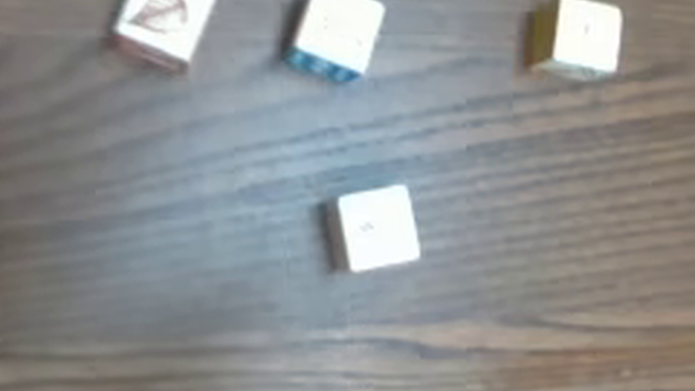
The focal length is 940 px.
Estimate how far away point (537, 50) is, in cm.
43.1
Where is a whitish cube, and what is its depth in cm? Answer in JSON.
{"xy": [340, 24], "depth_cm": 38.2}
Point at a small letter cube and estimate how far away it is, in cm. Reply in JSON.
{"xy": [166, 10], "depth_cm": 36.0}
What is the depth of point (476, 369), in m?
0.424
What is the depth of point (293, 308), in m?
0.399
